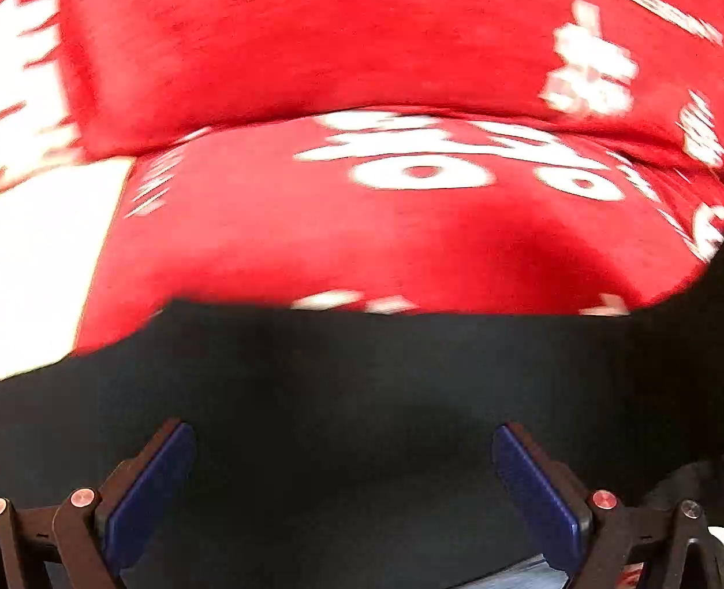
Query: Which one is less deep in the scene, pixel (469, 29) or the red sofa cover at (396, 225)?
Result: The red sofa cover at (396, 225).
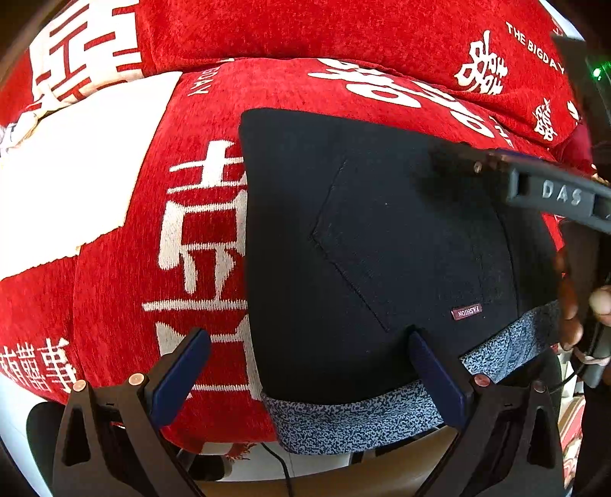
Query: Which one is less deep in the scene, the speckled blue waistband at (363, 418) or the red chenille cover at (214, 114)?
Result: The speckled blue waistband.
